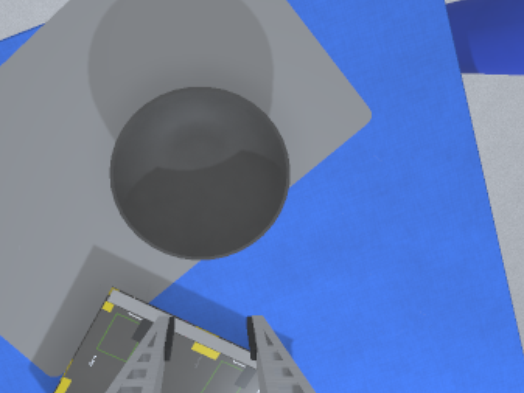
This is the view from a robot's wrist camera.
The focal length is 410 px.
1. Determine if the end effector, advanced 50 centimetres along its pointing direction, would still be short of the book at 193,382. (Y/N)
N
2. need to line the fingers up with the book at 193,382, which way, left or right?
My answer: left.
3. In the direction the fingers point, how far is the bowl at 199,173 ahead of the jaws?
Something like 22.1 centimetres.
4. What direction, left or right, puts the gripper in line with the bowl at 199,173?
Left, as far as I can tell.
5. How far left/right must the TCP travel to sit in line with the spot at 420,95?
Roughly 19.2 centimetres to the right.
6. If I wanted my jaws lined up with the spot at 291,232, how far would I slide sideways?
It's 7.7 centimetres to the right.
